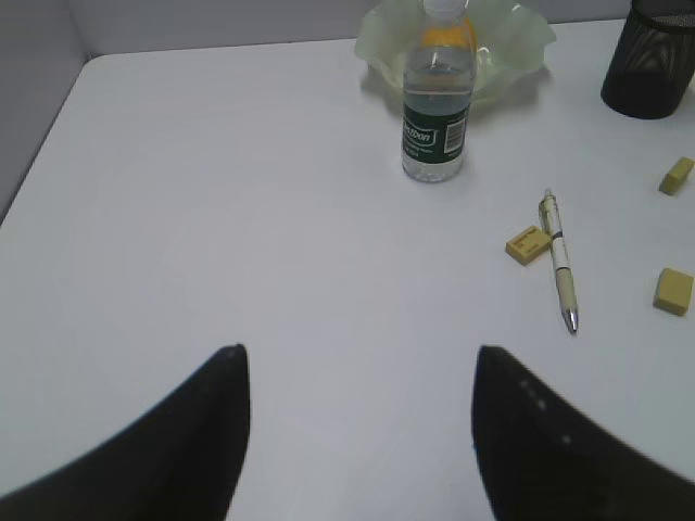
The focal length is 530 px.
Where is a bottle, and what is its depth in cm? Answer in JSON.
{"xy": [440, 64], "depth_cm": 42.8}
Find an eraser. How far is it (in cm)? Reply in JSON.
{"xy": [532, 241], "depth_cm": 43.9}
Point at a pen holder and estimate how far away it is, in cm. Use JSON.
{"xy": [653, 67], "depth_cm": 51.9}
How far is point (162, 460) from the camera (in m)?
0.074
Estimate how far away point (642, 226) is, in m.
0.457
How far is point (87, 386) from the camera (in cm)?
38.1
